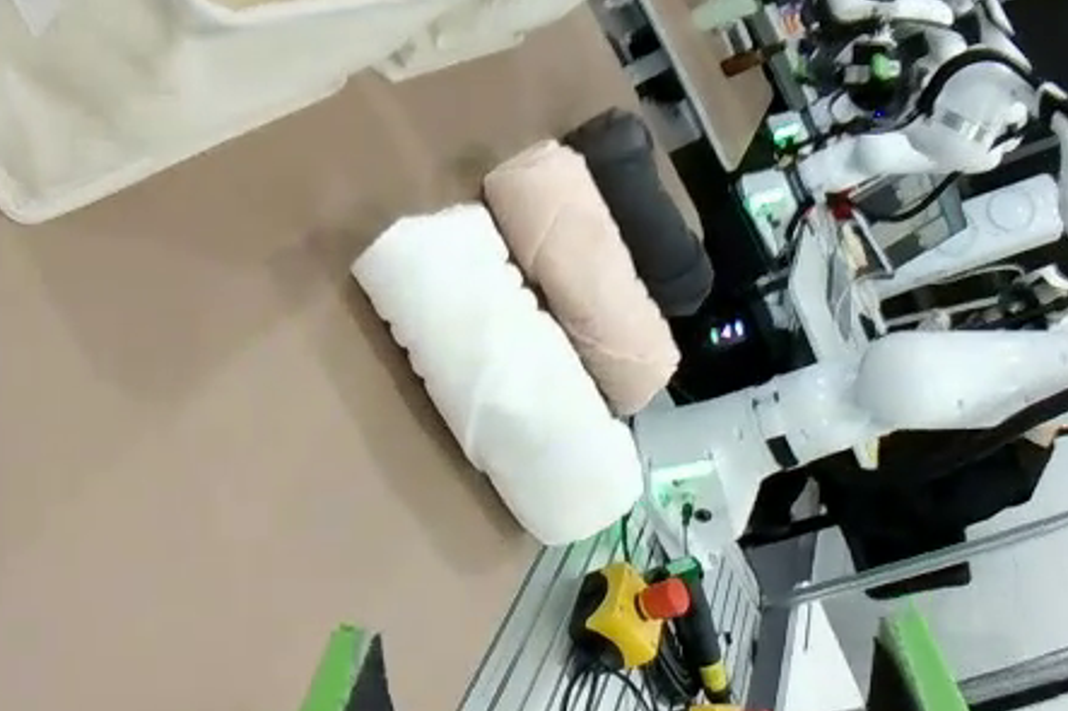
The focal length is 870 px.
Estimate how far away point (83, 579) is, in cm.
27.4
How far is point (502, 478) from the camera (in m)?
0.496
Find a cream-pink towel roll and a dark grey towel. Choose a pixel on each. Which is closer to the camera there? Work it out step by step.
Cream-pink towel roll: pixel (558, 227), depth ≈ 62.0 cm
Dark grey towel: pixel (671, 259), depth ≈ 80.6 cm
Comparison: 62.0 < 80.6
Closer: cream-pink towel roll
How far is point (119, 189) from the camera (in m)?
0.338
